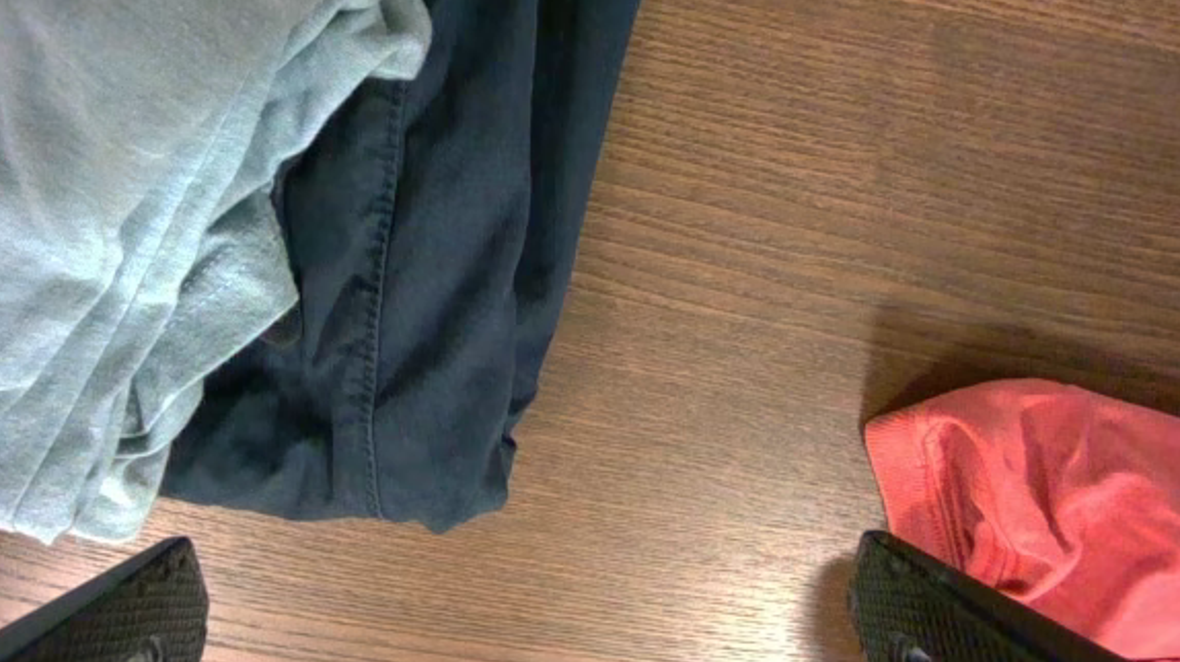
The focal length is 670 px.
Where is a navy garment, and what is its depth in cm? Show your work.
Position in the image: (358, 414)
Edge pixels: (280, 192), (568, 276)
Span in the image = sqrt((568 - 280)^2 + (276 - 192)^2) = 300 px
Physical span: about 8.3 cm
Distance = focal length * physical span / span in the image = 670 * 8.3 / 300 = 18.5 cm
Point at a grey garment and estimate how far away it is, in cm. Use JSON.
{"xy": [103, 95], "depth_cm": 11.9}
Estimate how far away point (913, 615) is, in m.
0.080
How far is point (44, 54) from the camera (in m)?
0.117
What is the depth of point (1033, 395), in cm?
20.7
